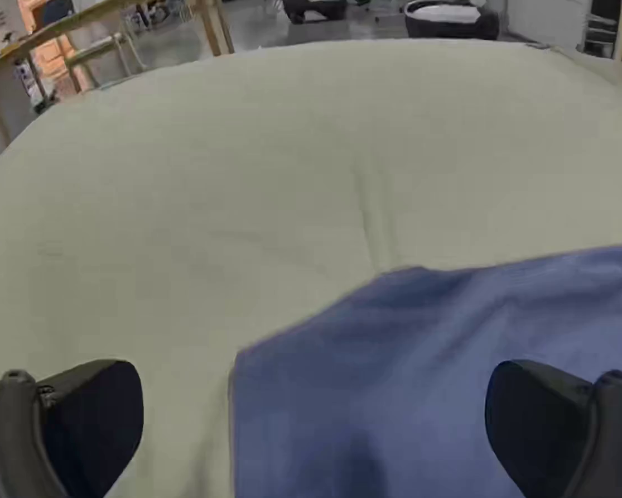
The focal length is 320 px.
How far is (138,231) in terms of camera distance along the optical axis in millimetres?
285

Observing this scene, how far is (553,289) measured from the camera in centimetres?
18.5

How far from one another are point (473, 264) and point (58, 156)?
0.660 meters

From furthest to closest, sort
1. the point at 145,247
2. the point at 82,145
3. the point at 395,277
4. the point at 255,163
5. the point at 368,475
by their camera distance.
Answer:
the point at 82,145 > the point at 255,163 > the point at 145,247 > the point at 395,277 > the point at 368,475

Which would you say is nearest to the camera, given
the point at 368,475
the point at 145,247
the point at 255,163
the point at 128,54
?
the point at 368,475

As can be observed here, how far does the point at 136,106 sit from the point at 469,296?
65.8 centimetres

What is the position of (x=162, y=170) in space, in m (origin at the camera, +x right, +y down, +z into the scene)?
(-0.184, -0.093, 0.354)

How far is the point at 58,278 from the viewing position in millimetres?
251

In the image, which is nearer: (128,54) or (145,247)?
(145,247)

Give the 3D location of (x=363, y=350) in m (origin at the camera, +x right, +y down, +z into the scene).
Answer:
(0.031, 0.062, 0.184)

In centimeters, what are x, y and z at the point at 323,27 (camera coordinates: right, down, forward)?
(12.4, -228.3, 274.8)

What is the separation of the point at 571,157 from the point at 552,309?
24.5 centimetres

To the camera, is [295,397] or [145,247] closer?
[295,397]

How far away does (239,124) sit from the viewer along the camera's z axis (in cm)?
40.9

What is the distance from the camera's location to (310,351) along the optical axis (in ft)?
0.610

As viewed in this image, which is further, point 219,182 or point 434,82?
point 434,82

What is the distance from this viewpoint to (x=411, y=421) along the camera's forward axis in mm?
153

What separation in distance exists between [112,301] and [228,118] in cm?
31.3

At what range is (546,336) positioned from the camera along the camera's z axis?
0.552ft

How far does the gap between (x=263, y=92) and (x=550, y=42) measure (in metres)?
2.916

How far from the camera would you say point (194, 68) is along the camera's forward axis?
2.149 ft

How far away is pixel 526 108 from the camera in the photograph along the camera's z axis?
0.382 m

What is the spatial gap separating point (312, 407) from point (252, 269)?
11.4cm
